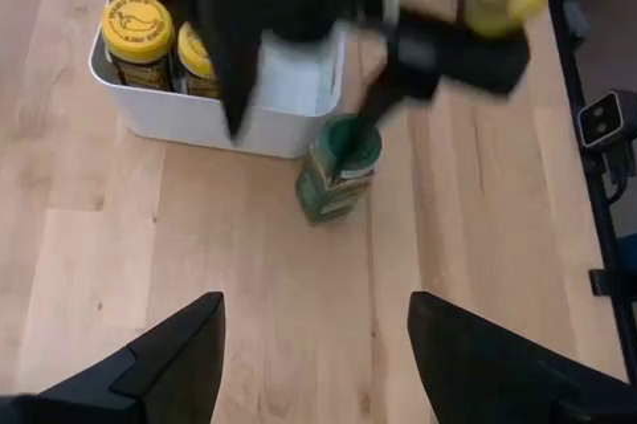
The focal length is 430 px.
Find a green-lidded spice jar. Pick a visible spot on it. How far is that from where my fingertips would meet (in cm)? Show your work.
Where the fingertips would meet: at (316, 318), depth ≈ 11.0 cm
Green-lidded spice jar: at (333, 183), depth ≈ 30.7 cm
Forward = object depth - fingertip depth = 30.7 - 11.0 = 19.7 cm
Right of the fingertips ≈ 3.0 cm
Down from the fingertips ≈ -6.2 cm
Straight-line distance = √(forward² + right² + down²) = √(19.7² + 3.0² + (-6.2)²) = 20.9 cm
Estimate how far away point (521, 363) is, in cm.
6.7
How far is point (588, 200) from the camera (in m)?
0.42
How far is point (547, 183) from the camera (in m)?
0.43
